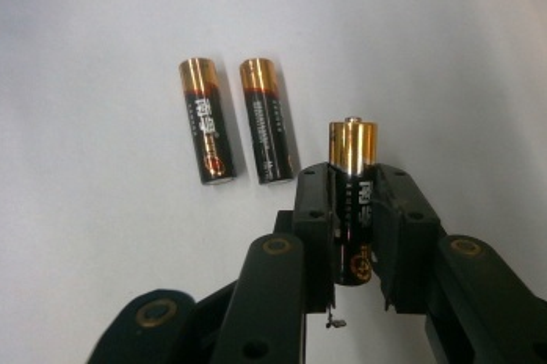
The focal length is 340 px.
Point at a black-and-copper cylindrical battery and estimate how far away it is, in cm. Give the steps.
Pixel: (256, 69)
Edge pixels: (255, 58), (276, 180)
Size in the image = √((276 - 255)² + (180 - 58)²) = 124 px
Real size ≈ 4.9 cm
Distance from the camera = focal length · real size / size in the image = 340 · 4.9 / 124 = 13.4 cm
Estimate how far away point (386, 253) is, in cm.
8.2
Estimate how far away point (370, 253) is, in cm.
9.4
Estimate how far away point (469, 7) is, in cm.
15.0
